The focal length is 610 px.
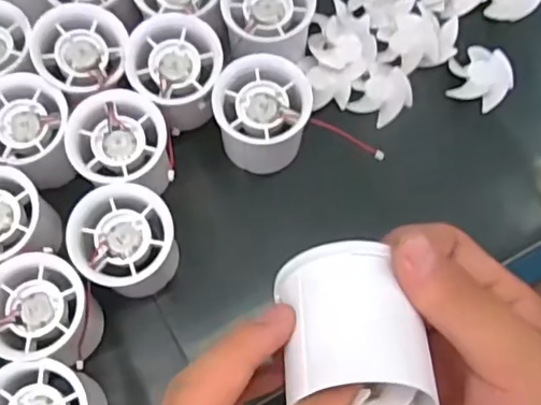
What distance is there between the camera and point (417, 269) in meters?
0.210

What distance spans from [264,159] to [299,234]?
0.091m

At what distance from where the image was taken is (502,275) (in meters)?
0.241

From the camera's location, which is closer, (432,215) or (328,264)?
(328,264)

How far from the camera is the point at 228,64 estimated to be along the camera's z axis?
362 mm

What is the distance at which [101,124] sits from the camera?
355 mm

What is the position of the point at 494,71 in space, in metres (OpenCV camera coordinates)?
(0.144, -0.084, 0.407)

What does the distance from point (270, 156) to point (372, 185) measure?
0.321ft

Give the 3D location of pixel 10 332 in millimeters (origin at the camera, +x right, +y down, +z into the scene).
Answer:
(-137, 68, 313)

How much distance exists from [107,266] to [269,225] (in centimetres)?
15.7

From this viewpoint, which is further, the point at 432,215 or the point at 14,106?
the point at 432,215

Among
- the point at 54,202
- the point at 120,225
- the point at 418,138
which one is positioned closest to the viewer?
the point at 120,225

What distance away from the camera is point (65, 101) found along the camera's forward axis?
0.354 meters

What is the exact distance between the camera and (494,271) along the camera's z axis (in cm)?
24.2

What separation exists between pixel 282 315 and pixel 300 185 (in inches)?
9.79

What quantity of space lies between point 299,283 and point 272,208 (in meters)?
0.237

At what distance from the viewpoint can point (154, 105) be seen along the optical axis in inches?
13.90

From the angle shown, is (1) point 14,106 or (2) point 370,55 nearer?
(1) point 14,106

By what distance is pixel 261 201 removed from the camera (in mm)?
456

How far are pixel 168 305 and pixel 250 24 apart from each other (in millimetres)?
179

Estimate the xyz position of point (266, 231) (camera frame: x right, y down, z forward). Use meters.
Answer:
(-0.004, 0.022, 0.459)

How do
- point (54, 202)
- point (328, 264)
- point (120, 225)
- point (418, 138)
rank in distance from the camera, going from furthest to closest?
point (418, 138) → point (54, 202) → point (120, 225) → point (328, 264)

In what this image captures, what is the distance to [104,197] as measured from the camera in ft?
1.106
